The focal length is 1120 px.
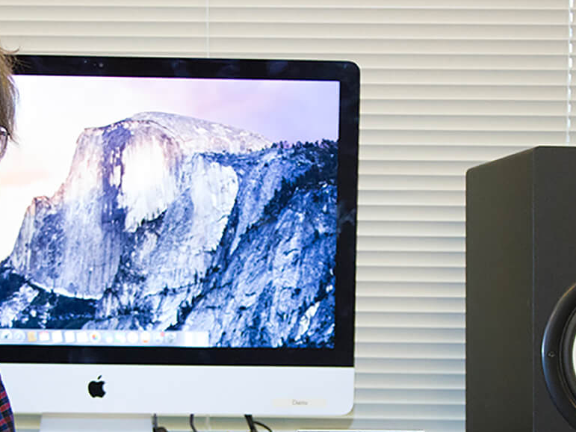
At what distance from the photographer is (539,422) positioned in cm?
158

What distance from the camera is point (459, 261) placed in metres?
2.17

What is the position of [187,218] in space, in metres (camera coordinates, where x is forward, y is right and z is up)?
(1.73, -0.15, 0.00)

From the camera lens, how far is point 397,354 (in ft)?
7.02

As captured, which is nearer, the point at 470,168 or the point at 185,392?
the point at 185,392

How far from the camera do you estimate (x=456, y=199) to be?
2.17 m

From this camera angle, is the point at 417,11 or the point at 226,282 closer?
the point at 226,282

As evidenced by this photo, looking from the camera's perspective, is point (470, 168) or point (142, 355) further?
point (470, 168)

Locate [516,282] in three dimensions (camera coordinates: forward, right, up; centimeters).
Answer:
(166, 33, -10)

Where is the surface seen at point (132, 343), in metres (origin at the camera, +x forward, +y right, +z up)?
(1.69, -0.24, -0.19)

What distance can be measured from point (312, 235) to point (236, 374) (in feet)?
0.80

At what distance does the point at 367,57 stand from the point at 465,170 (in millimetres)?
284

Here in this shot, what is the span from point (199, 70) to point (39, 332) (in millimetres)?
473

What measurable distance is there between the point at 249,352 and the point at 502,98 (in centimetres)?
79

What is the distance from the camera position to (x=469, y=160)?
2166 millimetres

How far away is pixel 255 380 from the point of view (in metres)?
1.70

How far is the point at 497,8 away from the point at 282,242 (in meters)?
0.75

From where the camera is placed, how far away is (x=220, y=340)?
5.60ft

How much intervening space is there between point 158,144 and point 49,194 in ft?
0.61

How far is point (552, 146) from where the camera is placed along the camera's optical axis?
161 centimetres

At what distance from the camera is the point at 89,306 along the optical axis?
5.56 ft
